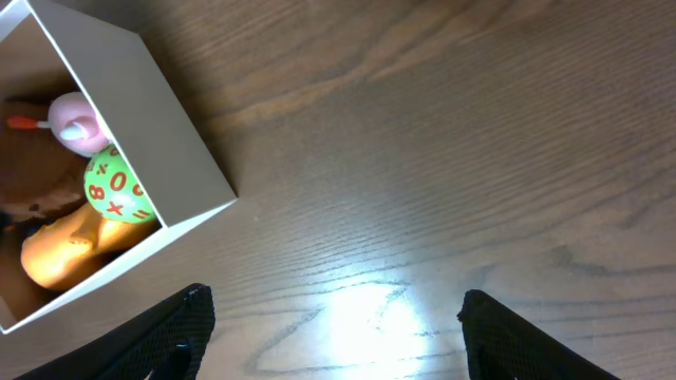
Q: is the yellow toy @ (64, 249) to the right of the robot's gripper? True or false?
A: false
Q: Between the brown plush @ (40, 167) and the green ball, which sits farther from the robot's fingertips?
A: the brown plush
Q: Moving right, would the pink toy @ (76, 125) be retreating from the gripper? True or false?
A: false
Q: Which direction on screen, down or up, brings the pink toy @ (76, 125) to the green ball?
A: down
Q: Moving the brown plush toward the yellow toy @ (64, 249): up or down, as seen in the picture?
A: down
